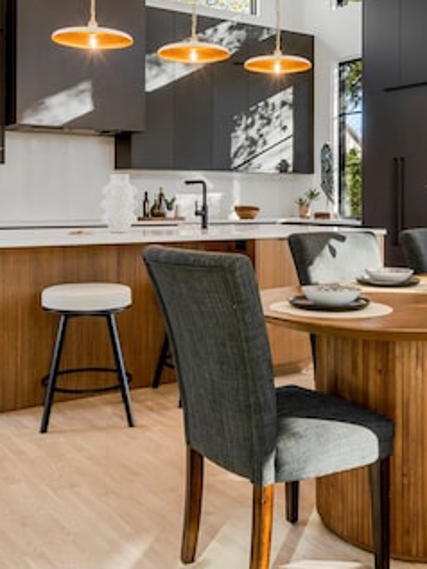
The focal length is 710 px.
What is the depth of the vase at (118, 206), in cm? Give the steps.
Edge pixels: (118, 172), (118, 231)
Real size ~ 32.9 cm
Size in pixels = 231 - 172 = 59 px
Distance from the camera = focal length * real size / size in pixels = 710 * 32.9 / 59 = 395.9 cm
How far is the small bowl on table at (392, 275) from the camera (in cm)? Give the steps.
Edge pixels: (365, 275), (412, 276)
Real size ~ 18.1 cm
Size in pixels = sqrt((412 - 365)**2 + (276 - 275)**2) = 47 px
Distance from the camera = focal length * real size / size in pixels = 710 * 18.1 / 47 = 273.4 cm
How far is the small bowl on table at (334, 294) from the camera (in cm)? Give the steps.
Edge pixels: (302, 293), (361, 293)
Real size ~ 18.0 cm
Size in pixels = 361 - 302 = 59 px
Distance from the camera = focal length * real size / size in pixels = 710 * 18.0 / 59 = 216.6 cm
